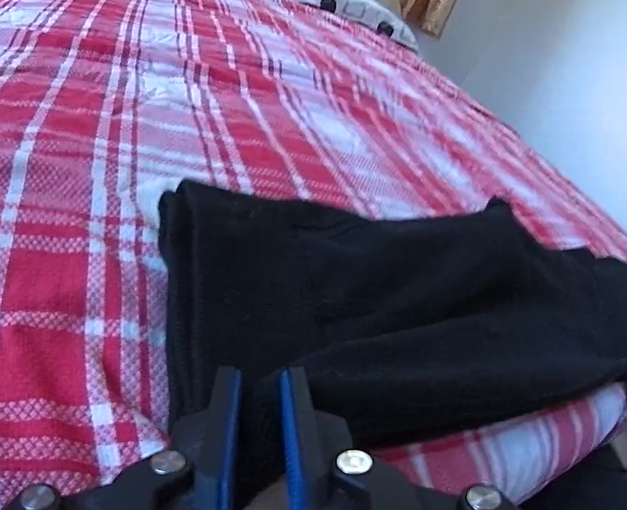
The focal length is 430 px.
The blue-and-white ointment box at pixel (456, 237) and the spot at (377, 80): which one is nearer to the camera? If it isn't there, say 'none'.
none
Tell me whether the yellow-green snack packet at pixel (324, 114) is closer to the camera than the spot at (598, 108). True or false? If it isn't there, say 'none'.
none
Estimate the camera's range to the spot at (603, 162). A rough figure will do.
About 169 centimetres
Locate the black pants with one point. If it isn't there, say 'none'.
(416, 299)
